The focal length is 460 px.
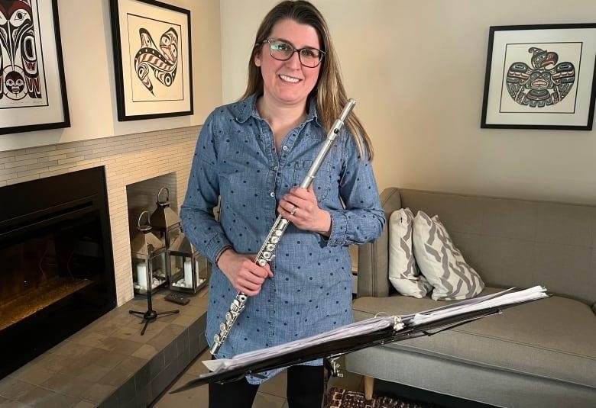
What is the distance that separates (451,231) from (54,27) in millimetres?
2065

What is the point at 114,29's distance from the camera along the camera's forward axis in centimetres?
213

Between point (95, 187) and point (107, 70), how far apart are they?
55cm

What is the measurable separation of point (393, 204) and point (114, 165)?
57.0 inches

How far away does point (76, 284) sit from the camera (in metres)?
2.30

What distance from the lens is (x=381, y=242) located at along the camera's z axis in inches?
85.5

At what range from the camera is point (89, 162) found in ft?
7.00

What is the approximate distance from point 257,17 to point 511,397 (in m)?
2.59

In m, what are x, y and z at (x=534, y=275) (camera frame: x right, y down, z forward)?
(1.18, 0.36, 2.31)

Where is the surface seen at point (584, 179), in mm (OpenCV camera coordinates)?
(1577, -135, 2547)

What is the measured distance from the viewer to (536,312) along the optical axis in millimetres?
2041

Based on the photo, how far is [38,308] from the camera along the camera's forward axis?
2064mm

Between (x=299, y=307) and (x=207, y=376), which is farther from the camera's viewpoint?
(x=299, y=307)

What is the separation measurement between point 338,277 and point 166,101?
1.80 meters

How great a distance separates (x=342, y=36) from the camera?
286 cm

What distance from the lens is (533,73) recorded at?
2.51 meters

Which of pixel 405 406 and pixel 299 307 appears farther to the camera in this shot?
pixel 405 406

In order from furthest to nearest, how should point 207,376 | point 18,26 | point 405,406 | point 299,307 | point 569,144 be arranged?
point 569,144 > point 405,406 > point 18,26 > point 299,307 > point 207,376

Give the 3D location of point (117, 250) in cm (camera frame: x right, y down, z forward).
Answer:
(-93, 24, 238)

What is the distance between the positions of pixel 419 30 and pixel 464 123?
603 millimetres

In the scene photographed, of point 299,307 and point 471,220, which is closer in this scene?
point 299,307

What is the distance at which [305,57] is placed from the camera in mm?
1070

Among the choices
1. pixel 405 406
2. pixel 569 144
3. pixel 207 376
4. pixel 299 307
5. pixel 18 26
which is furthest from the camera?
pixel 569 144
